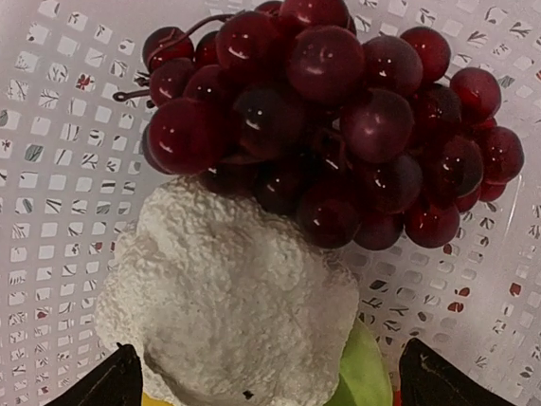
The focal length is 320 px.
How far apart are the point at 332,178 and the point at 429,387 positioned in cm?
6.8

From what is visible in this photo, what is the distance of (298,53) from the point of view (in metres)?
0.072

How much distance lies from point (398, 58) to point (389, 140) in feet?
0.082

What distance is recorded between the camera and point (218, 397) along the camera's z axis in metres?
0.091

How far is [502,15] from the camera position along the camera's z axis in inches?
5.46

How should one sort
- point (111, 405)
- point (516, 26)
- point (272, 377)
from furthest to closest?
point (516, 26) > point (272, 377) > point (111, 405)

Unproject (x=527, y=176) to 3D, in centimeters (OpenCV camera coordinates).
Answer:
(13.5, -1.3, 13.2)

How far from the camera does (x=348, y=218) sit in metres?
0.092

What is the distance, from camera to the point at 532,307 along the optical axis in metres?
0.117

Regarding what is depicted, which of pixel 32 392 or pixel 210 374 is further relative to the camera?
pixel 32 392

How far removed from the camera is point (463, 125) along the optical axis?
91 mm

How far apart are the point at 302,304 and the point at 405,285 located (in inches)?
3.20

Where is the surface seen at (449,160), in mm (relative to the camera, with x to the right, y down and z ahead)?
(52, -12, 83)

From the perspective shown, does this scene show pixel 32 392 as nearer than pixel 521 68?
Yes

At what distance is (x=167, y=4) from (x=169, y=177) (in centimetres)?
10.6

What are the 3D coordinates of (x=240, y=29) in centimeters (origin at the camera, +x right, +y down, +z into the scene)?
(-0.8, -4.4, 7.4)

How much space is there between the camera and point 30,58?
0.083 m

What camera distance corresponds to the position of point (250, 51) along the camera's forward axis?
2.95 inches

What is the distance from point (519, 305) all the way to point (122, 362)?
0.583 feet

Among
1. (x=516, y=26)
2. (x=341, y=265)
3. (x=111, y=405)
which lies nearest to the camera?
(x=111, y=405)

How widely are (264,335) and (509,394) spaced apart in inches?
5.07

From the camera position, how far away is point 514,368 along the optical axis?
0.112 metres

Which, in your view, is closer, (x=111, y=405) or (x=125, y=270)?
(x=111, y=405)
